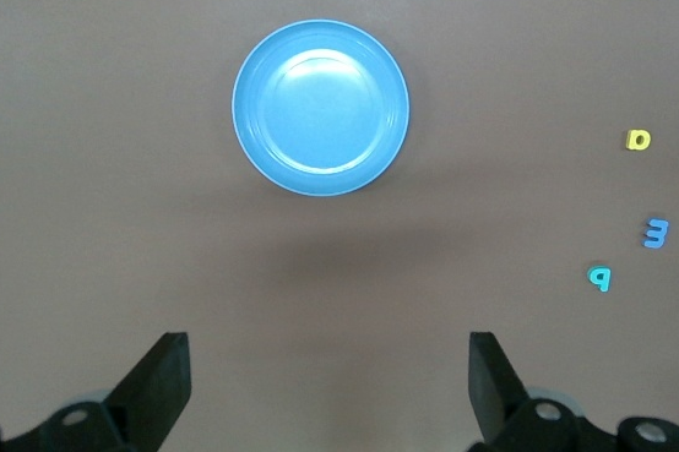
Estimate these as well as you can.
Q: Looking at the picture, what's the actual width of the blue plate at (320, 102)? Use cm. Number only.
A: 19.8
